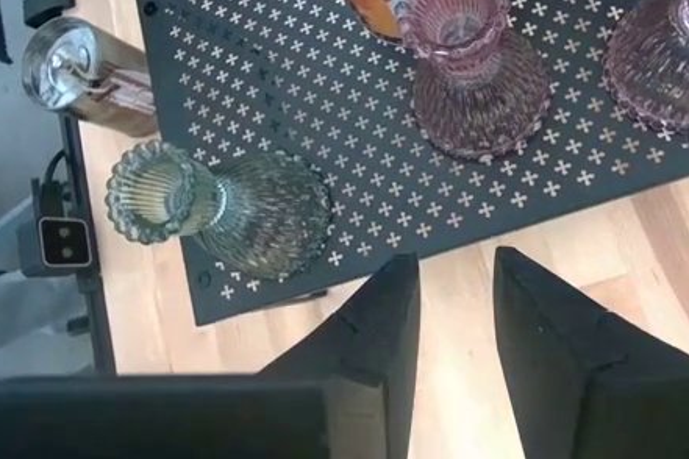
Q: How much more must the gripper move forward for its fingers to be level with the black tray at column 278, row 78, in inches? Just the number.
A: 7.5
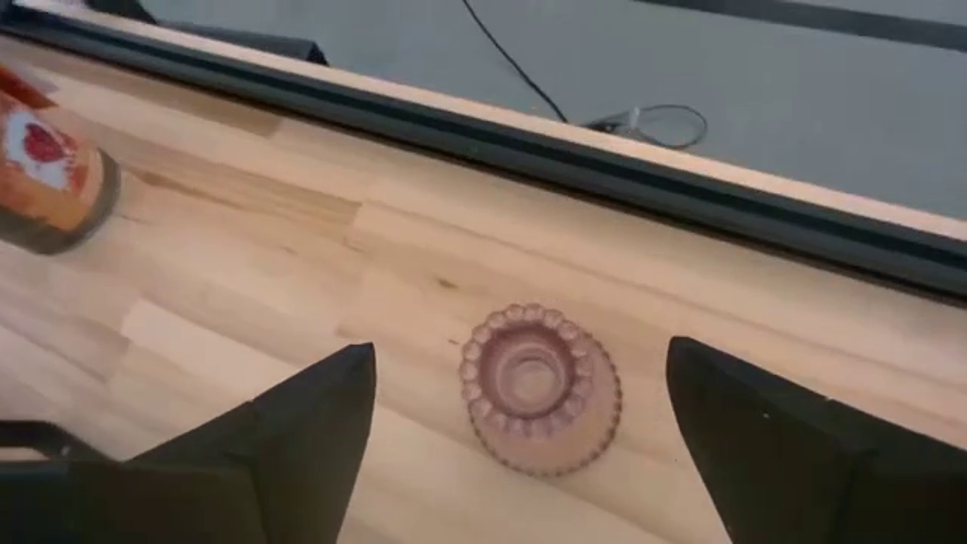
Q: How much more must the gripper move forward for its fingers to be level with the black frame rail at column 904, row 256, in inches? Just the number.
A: 4.0
